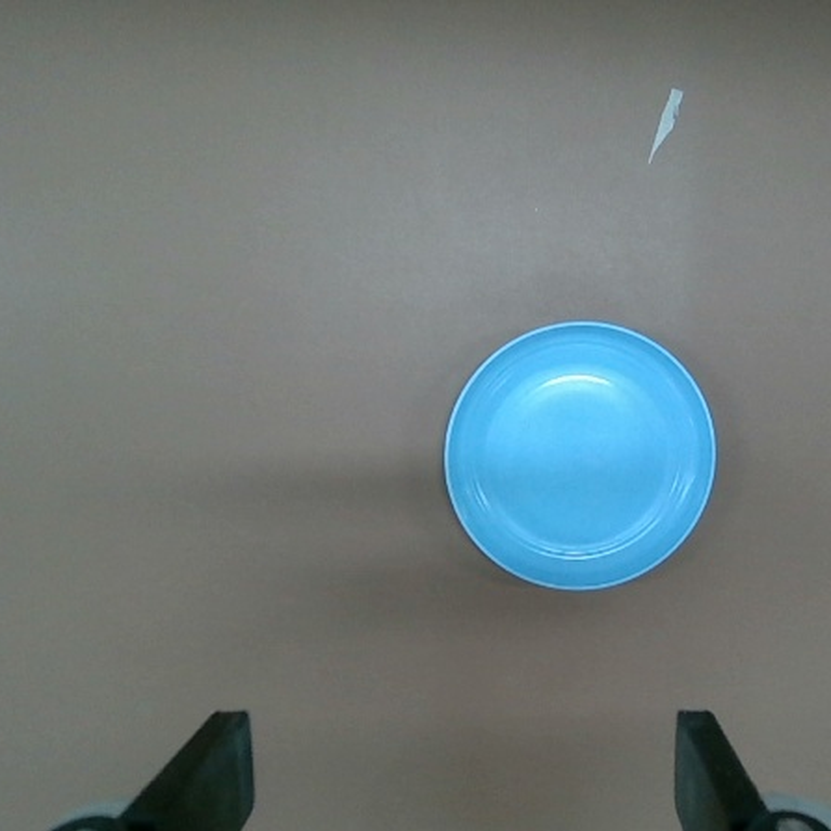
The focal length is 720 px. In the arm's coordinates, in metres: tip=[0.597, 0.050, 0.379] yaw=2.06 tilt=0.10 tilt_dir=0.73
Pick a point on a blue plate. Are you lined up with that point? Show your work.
Blue plate: at (580, 456)
Going straight down, the gripper lands at: (485, 447)
Error right in the picture: about 0.071 m
Error up in the picture: about -0.009 m
Picture right, in the arm's axes = (cos(yaw), sin(yaw)) = (cos(2.06), sin(2.06)) = (-0.470, 0.883)
Picture up, in the arm's axes = (-sin(yaw), cos(yaw)) = (-0.883, -0.470)
Move = error right * picture right + error up * picture up = 0.071 * (-0.470, 0.883) + (-0.009) * (-0.883, -0.470) = (-0.025, 0.067) m
Goal = tip + move = (0.597, 0.050) + (-0.025, 0.067) = (0.572, 0.117) m
Distance to move = sqrt((-0.025)^2 + 0.067^2) = 0.072 m
Lined up (within 0.02 m)? 0.072 >= 0.02, so no
